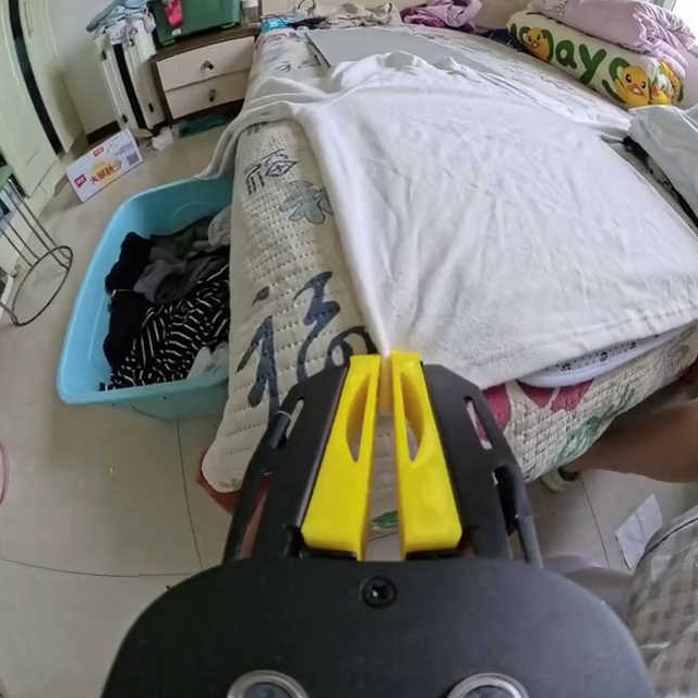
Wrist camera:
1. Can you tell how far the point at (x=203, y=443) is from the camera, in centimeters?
The point at (x=203, y=443) sits about 71.3 cm away.
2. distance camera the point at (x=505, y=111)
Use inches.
Estimated at 16.3 in.
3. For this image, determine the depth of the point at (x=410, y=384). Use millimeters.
108 mm or so.
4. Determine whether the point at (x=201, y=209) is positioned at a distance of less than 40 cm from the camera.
No
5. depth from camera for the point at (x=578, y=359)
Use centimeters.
21.2 cm from the camera.
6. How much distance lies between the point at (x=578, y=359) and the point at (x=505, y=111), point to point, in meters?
It comes to 0.499 m.
